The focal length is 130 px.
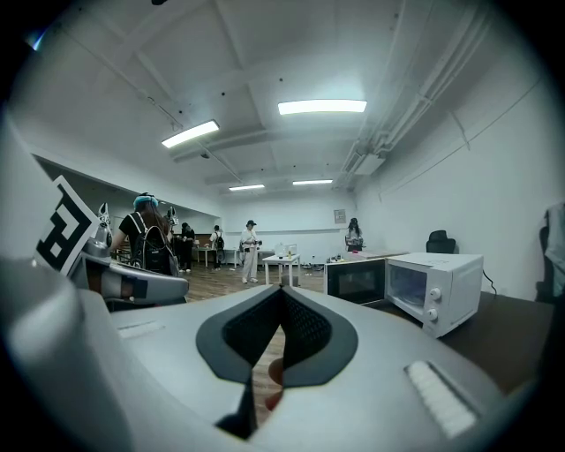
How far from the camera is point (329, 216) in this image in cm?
496.7

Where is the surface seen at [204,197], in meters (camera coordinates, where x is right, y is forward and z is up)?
(-2.841, 4.401, 0.823)

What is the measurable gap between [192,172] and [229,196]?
6.676ft

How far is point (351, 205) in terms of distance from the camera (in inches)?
192.01

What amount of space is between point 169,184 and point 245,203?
2.98 meters

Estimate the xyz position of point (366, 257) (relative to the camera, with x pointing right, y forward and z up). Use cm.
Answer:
(153.2, 217.2, -68.3)

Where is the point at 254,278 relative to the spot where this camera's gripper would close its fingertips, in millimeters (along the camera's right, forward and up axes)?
(-752, 3266, -1513)

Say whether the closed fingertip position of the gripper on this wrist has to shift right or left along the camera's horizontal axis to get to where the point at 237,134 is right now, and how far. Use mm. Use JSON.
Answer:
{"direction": "left", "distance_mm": 992}

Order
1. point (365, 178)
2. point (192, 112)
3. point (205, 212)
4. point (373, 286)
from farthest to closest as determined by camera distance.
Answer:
1. point (205, 212)
2. point (365, 178)
3. point (192, 112)
4. point (373, 286)

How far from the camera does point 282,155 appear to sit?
3510 millimetres

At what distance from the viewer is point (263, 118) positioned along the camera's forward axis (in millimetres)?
2293

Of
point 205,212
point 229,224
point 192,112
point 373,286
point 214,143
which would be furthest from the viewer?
point 229,224

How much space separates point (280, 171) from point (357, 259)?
337.7 cm

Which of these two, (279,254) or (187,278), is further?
(187,278)

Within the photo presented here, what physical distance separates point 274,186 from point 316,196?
1.70 metres

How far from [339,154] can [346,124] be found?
3.643ft

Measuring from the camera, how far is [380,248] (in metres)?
3.18

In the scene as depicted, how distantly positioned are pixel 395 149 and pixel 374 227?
220.2cm

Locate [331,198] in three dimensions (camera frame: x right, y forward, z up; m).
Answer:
(1.896, 5.033, 0.858)

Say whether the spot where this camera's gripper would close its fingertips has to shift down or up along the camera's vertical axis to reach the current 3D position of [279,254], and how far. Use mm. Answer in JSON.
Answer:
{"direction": "down", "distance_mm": 655}

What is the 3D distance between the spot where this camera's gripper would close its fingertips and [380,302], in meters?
0.82

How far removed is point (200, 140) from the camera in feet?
8.74

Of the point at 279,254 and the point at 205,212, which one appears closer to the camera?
the point at 279,254

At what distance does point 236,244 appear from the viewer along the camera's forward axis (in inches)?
210.33

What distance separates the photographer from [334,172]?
159.92 inches

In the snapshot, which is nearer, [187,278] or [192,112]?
[192,112]

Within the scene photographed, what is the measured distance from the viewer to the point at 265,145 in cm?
307.8
